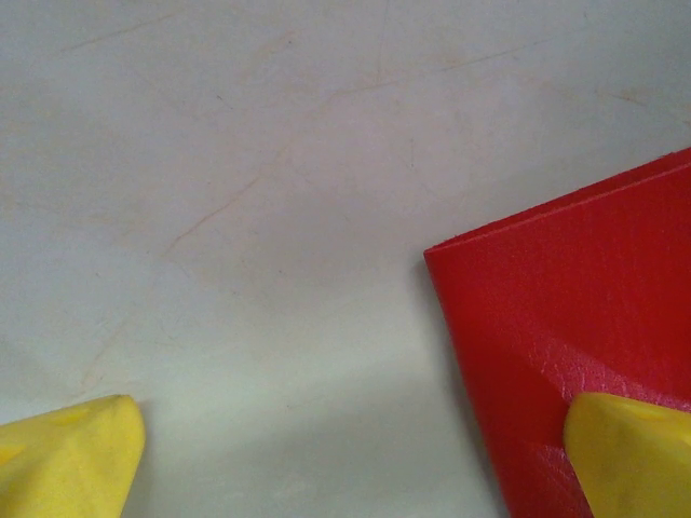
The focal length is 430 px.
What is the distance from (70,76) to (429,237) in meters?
0.089

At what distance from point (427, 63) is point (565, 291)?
6.2 centimetres

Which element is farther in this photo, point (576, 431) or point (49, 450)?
point (576, 431)

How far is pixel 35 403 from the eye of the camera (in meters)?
0.096

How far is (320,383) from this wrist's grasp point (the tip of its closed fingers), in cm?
1.2

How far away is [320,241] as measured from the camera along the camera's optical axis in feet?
0.326

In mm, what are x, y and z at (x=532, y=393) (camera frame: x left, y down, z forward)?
(-43, 31, 96)

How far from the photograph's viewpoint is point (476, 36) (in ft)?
0.328

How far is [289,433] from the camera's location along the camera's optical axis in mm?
101

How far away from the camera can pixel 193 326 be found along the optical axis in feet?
0.322

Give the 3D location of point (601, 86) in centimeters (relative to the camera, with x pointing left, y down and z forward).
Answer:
(-6.3, -4.2, 10.3)

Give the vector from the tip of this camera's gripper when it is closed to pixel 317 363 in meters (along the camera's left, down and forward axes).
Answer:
(0.008, -0.010, 0.007)

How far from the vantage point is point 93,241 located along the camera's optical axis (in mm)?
96

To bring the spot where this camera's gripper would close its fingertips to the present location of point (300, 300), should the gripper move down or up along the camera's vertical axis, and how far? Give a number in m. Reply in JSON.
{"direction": "up", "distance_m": 0.025}

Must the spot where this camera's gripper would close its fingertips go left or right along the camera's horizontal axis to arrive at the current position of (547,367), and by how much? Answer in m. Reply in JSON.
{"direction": "right", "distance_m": 0.044}

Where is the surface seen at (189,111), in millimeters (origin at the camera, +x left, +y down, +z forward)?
(36, -33, 96)

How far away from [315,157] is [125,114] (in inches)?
1.72

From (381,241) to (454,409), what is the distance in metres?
0.045

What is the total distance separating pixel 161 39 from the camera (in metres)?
0.095

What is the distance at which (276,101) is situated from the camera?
9.7cm

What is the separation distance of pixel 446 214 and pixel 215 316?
5.9cm

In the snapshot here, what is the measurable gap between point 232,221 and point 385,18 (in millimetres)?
59

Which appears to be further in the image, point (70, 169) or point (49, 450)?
point (70, 169)

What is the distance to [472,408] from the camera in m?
0.104
